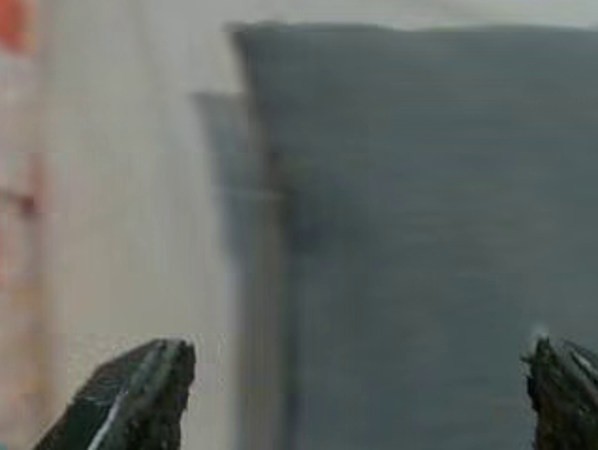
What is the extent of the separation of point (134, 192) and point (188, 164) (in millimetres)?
38

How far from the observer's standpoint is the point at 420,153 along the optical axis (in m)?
0.338

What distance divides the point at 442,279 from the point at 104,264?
0.701ft

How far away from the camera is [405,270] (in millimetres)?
311

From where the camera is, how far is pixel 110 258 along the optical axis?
43.7 centimetres

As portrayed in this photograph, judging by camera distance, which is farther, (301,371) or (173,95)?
(173,95)

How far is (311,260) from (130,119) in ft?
0.699

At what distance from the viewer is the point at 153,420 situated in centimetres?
9.4

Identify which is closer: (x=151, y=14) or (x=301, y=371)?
(x=301, y=371)

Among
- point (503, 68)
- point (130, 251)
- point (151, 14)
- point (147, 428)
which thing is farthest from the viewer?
point (151, 14)

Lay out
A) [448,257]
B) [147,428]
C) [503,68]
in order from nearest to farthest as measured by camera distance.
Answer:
[147,428] < [448,257] < [503,68]

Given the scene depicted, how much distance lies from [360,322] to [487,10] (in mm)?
336

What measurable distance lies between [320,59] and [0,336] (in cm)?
20.7

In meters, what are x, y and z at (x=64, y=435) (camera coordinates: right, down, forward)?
(-0.026, 0.023, 0.084)

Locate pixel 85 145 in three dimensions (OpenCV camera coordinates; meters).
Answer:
(-0.138, -0.051, 0.487)

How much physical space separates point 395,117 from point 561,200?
0.083 meters

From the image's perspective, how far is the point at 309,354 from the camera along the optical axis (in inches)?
12.63

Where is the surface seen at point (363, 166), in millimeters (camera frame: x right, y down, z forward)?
(28, -26, 344)

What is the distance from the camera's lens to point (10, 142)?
40.8 cm

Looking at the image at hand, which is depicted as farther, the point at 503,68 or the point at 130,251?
the point at 130,251

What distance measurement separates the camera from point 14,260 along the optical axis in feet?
1.238

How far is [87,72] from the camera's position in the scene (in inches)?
20.67

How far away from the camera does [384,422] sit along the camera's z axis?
0.286 metres
